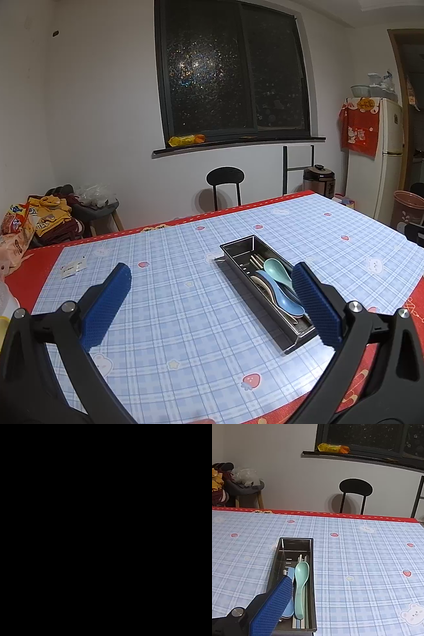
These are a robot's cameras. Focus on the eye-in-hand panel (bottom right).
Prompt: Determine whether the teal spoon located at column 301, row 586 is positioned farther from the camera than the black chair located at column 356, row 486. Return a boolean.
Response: false

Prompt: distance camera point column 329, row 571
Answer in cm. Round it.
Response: 44 cm

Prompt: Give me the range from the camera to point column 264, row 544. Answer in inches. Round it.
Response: 21 in

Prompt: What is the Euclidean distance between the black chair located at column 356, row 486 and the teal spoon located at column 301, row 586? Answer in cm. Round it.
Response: 101 cm

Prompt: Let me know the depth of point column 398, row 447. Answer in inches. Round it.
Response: 52 in

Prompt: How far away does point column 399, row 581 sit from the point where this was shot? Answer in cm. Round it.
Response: 40 cm

